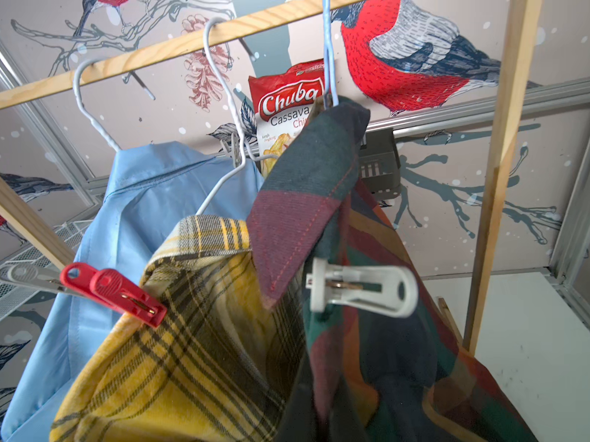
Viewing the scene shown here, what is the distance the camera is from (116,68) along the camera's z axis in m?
0.25

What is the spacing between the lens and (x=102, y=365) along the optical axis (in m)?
0.12

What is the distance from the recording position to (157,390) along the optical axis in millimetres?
130

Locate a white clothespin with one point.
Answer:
(360, 287)

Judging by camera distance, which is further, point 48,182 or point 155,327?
point 48,182

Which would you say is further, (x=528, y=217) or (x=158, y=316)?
(x=528, y=217)

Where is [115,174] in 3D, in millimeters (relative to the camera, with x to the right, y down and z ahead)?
(-184, -46, 277)

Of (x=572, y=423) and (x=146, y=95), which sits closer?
(x=572, y=423)

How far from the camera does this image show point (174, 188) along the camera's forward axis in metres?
0.32

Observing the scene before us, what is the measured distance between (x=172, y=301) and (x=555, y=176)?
782 millimetres

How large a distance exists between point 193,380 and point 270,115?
466 mm

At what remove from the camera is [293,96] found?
487mm

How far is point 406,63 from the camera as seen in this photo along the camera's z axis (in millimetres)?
472

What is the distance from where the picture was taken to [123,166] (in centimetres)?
27.8

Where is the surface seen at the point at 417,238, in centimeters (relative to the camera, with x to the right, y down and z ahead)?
(34.8, 4.6, 67.1)

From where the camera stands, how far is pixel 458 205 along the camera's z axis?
0.61 m

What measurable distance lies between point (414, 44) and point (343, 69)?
0.458 feet

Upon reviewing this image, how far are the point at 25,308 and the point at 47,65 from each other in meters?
0.51
